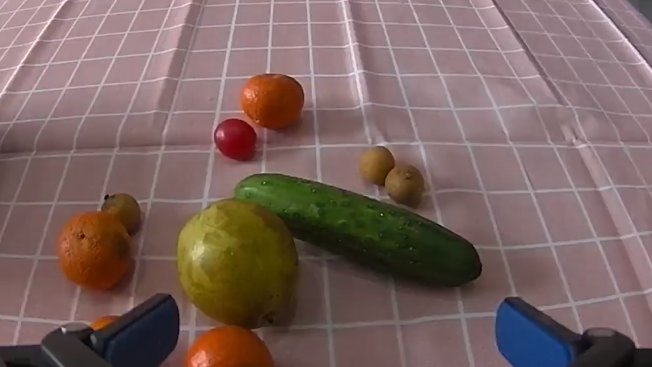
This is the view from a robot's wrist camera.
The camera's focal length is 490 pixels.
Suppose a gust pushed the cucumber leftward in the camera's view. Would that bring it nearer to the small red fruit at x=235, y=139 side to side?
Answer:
yes
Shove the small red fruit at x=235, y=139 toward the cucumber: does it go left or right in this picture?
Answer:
right
